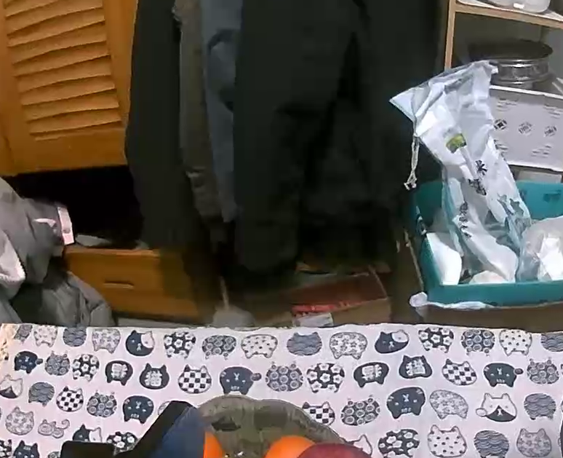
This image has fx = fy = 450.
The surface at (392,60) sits 619 millimeters from the camera.
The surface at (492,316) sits 614 millimeters from the camera.
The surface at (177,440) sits 101 millimeters from the camera.
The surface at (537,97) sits 711 millimeters from the camera.
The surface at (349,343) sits 498 millimeters from the camera.
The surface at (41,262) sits 828 millimeters from the camera.
